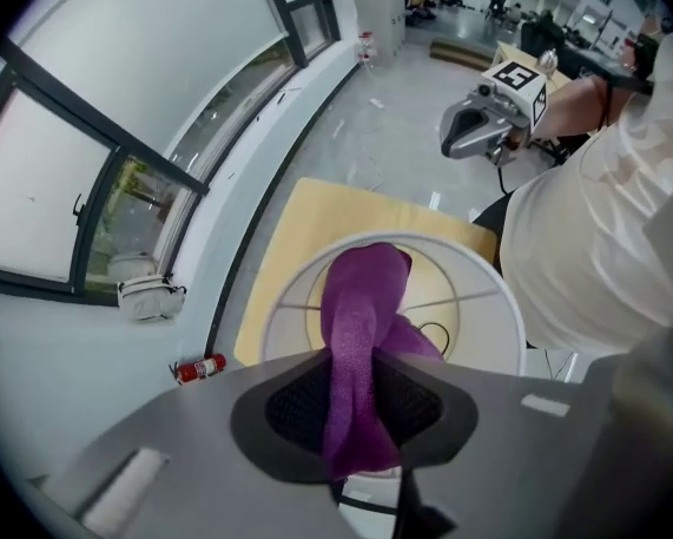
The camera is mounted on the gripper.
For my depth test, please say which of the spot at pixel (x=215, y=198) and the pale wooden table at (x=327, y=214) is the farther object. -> spot at pixel (x=215, y=198)
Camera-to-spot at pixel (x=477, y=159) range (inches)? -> 44.2
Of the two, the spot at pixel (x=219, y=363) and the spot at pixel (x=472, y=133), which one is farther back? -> spot at pixel (x=219, y=363)
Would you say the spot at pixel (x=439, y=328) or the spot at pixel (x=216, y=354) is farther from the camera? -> spot at pixel (x=216, y=354)
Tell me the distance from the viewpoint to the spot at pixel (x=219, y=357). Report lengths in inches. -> 52.6
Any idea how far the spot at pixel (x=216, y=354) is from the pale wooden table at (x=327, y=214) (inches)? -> 64.9
